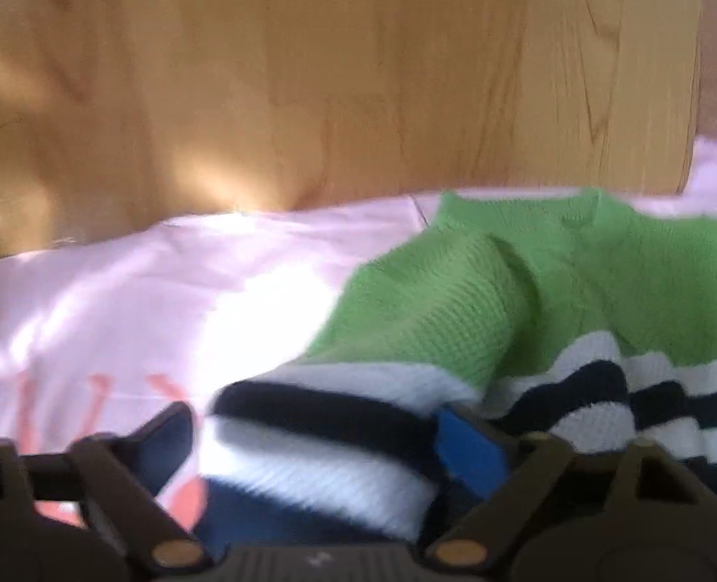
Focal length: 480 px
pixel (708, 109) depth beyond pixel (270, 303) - 0.063 meters.
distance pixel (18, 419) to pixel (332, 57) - 0.285 meters.
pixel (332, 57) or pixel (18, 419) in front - Pixel (18, 419).
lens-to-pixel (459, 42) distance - 0.290 meters.
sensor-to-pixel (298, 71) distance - 0.290 meters.
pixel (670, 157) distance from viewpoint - 0.347 meters.
